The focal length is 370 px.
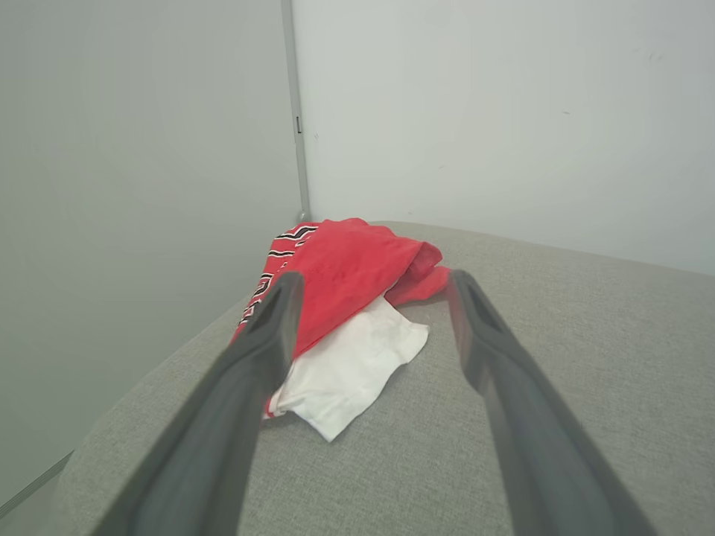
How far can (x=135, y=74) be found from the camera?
528 millimetres

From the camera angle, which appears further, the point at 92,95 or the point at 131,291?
the point at 131,291

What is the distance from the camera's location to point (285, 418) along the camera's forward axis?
26.0 cm

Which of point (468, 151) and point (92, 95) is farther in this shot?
point (468, 151)

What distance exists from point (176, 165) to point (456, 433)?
594 mm

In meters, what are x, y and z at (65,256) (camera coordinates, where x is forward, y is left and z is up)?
(0.509, 0.393, 0.016)

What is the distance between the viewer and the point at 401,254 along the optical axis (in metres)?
0.345

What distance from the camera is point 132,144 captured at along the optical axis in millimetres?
548

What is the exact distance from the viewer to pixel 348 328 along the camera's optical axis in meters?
0.302

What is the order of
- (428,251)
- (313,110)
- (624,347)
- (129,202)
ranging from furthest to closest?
(313,110), (129,202), (428,251), (624,347)

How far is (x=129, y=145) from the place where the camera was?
0.545 m

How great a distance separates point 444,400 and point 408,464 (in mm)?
54

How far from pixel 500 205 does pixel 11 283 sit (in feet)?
2.510

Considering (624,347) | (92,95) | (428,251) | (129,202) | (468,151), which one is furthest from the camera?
(468,151)

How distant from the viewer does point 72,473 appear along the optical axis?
9.25 inches

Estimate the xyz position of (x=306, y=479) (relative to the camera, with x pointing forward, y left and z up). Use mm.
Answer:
(225, 31, -128)

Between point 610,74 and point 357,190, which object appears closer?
point 610,74

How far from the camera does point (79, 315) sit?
0.544 m

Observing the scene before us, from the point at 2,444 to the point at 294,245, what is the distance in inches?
19.28

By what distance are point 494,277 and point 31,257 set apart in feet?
1.881

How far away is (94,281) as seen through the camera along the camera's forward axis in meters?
0.551

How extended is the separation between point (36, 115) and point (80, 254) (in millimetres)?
183

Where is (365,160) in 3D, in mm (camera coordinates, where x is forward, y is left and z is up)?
(815, -17, 244)
